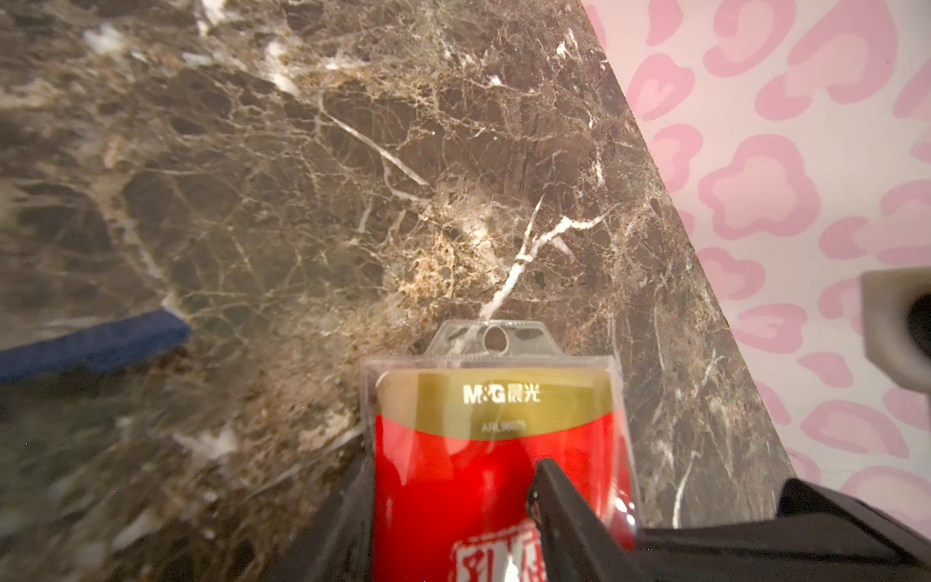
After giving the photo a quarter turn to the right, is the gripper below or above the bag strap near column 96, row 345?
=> Below.
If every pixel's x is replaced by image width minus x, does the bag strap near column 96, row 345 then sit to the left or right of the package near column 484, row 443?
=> Right.
